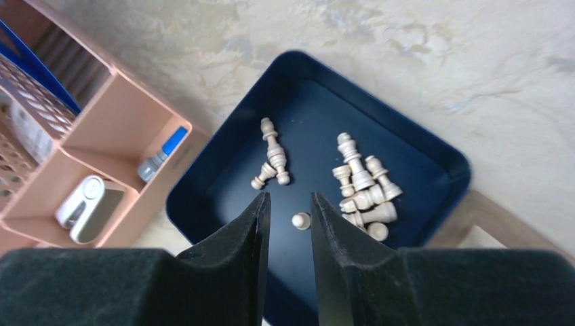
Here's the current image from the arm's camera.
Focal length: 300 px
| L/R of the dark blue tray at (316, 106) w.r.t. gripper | right |
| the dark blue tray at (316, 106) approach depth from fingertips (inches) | 5.9 |
